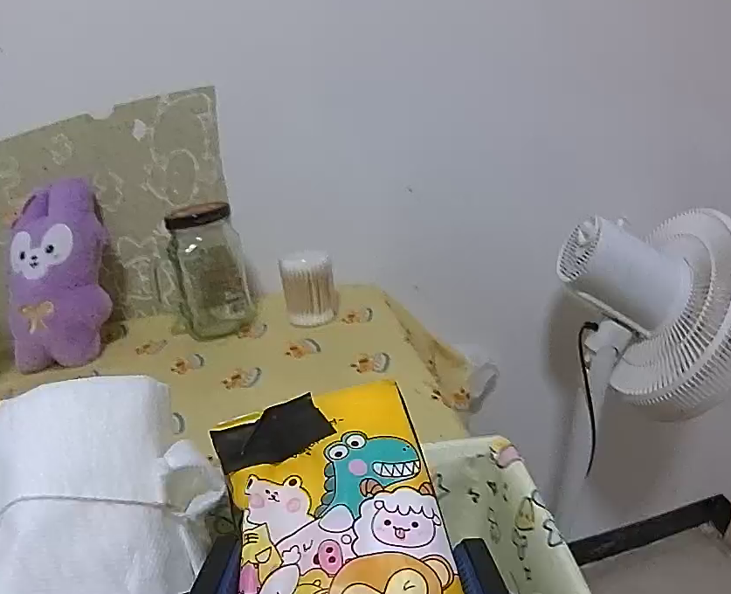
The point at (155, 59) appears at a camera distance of 576 millimeters.
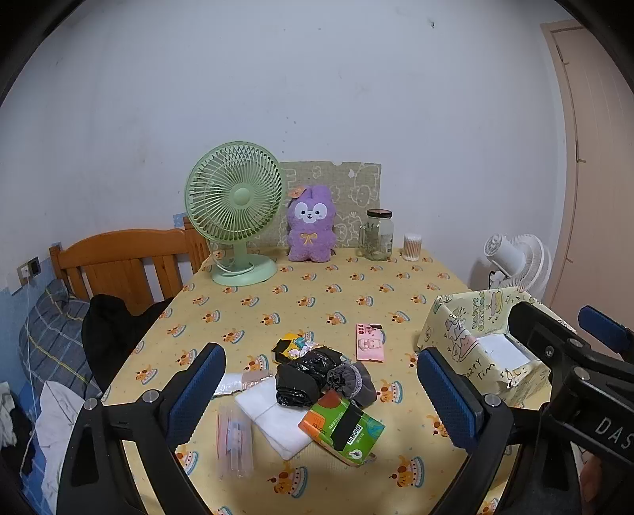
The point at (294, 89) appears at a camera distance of 572 millimeters.
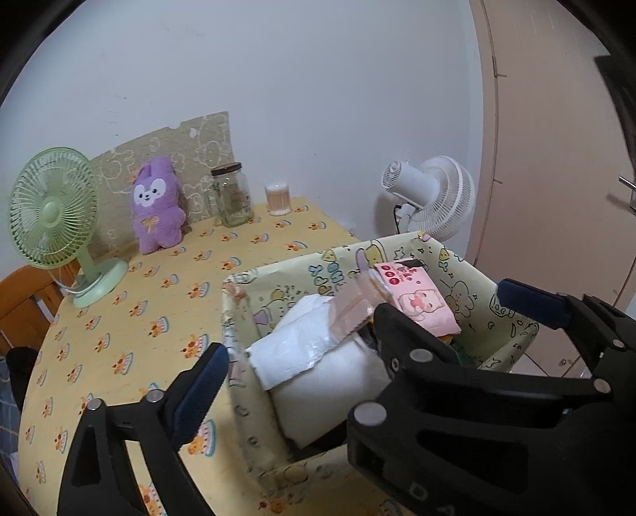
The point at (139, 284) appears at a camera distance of 375 millimeters.
